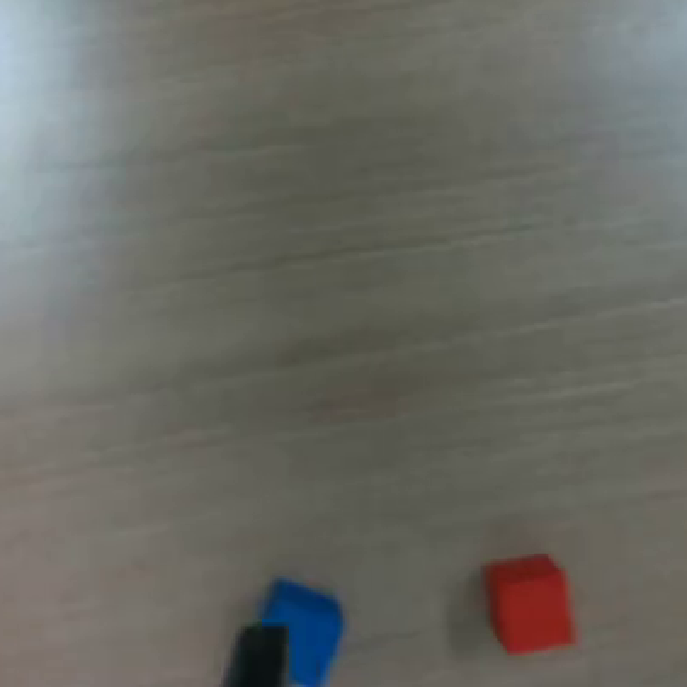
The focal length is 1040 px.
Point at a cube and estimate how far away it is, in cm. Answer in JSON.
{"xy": [528, 589], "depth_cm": 37.2}
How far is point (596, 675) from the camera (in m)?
0.403
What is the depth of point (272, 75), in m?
0.381
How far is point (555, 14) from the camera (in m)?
0.395
